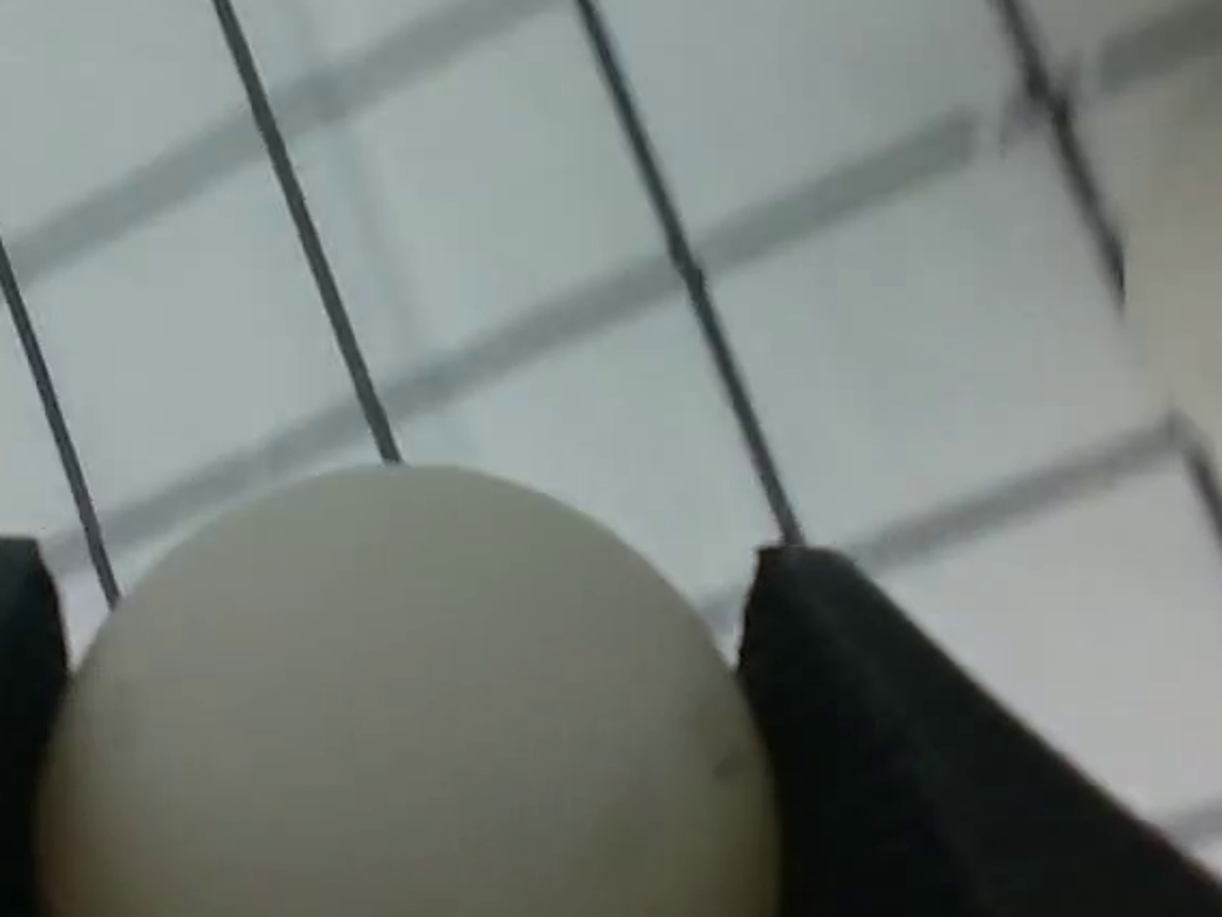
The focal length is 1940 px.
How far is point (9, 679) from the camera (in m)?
0.10
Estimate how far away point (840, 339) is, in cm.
21.4
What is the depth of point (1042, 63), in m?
0.21
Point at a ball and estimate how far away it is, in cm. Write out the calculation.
Location: (407, 750)
Edges: (61, 712), (749, 712)
Span in the image = 749 - 61 = 688 px
Physical span ≈ 3.8 cm
Depth = focal length * physical span / span in the image = 1940 * 3.8 / 688 = 10.7 cm
